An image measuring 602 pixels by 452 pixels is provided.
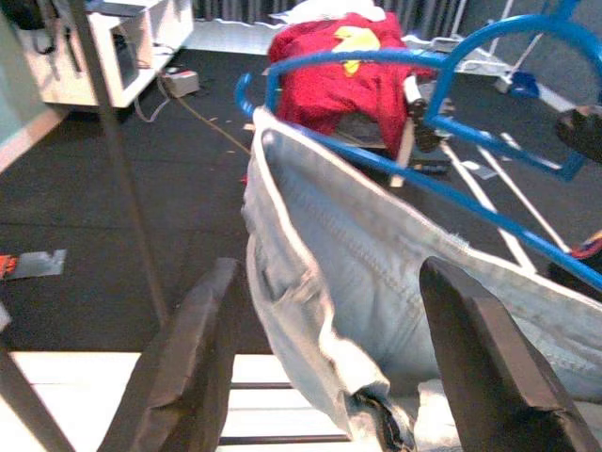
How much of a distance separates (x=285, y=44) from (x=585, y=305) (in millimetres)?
1607

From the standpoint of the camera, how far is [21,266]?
1.084m

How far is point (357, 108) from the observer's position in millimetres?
1192

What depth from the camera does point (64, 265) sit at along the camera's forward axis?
3.632 ft

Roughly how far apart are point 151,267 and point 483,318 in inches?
24.17

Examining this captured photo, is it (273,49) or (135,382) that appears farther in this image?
(273,49)

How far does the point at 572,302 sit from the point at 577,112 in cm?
15.8

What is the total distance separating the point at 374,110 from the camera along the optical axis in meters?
1.204

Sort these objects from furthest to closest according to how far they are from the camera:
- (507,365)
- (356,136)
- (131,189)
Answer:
(356,136) > (131,189) > (507,365)

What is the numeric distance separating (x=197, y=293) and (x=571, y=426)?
0.236 ft

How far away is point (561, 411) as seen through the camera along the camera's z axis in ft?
0.199

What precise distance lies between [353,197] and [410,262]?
0.164 ft

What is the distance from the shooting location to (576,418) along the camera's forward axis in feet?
0.202

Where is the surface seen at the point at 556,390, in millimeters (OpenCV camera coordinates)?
(42, 27, 64)

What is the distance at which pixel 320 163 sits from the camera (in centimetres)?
23.5

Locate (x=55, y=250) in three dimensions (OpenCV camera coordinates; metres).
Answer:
(-0.749, 0.067, 1.143)

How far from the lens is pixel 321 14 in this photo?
158.7 centimetres

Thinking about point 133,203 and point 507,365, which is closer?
point 507,365

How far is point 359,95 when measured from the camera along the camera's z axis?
1210mm

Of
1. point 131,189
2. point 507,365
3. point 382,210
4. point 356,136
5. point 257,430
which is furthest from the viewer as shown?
point 356,136

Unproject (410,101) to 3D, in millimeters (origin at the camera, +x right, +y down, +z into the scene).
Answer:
(325, -391, 1173)

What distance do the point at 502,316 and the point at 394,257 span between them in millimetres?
149

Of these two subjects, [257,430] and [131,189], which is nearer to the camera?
[131,189]
